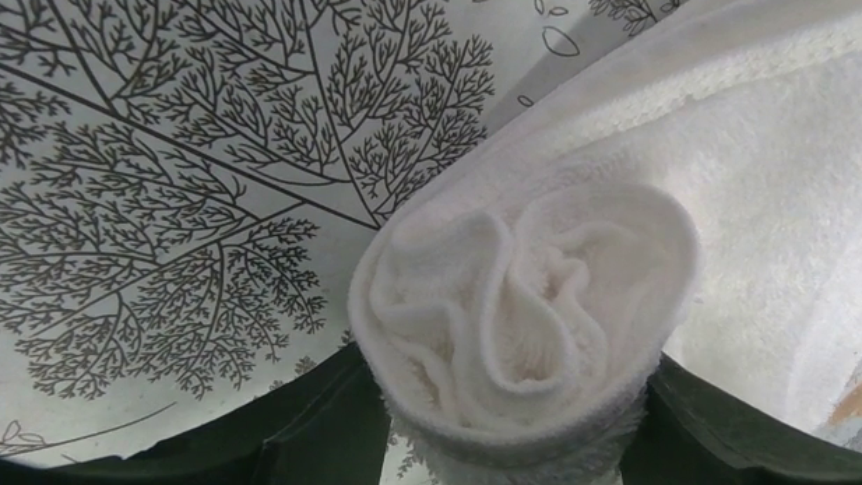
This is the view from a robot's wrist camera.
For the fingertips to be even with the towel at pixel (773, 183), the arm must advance 3.9 centimeters.
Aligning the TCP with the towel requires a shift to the right.
